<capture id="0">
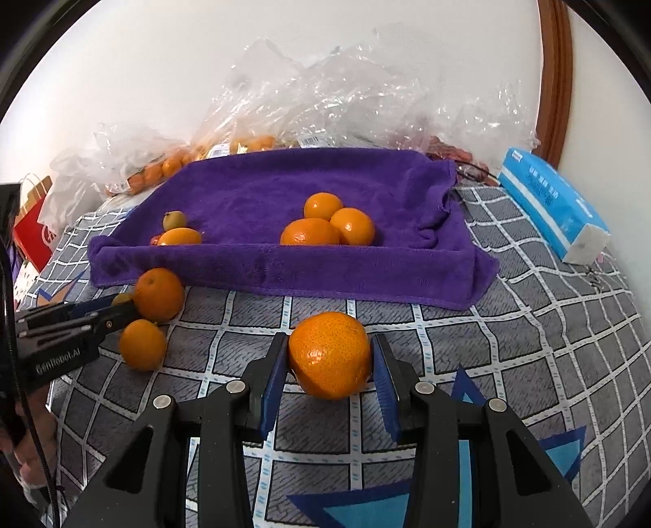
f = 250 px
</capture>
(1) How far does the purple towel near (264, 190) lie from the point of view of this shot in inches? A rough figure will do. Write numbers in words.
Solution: eleven inches
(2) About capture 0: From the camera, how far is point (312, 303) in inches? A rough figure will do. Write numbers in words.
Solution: six inches
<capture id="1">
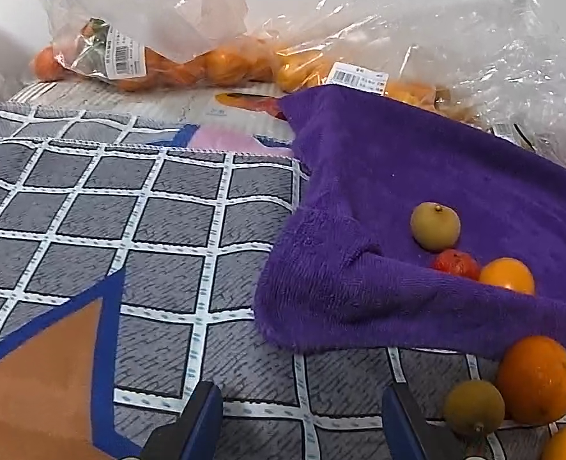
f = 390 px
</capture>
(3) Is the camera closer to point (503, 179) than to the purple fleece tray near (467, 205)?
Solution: no
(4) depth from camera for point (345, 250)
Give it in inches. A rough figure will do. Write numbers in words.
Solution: five inches
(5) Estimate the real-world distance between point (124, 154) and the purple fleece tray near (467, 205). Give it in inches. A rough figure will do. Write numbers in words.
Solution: nine inches
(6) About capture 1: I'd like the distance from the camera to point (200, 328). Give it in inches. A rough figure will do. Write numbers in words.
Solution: six inches
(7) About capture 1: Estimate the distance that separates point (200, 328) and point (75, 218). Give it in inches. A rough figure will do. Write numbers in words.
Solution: four inches
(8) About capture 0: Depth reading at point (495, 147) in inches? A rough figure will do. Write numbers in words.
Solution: twelve inches
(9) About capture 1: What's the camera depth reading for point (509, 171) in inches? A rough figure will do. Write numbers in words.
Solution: twelve inches
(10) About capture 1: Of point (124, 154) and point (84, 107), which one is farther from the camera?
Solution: point (84, 107)
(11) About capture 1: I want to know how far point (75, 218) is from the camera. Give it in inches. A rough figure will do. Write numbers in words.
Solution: seven inches
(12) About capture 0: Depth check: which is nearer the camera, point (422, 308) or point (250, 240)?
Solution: point (422, 308)
